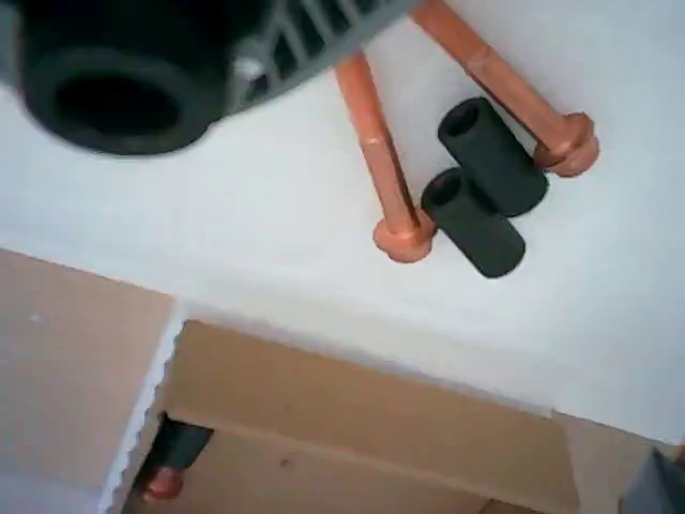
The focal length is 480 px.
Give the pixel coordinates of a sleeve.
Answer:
(112, 102)

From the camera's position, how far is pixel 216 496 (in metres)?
0.242
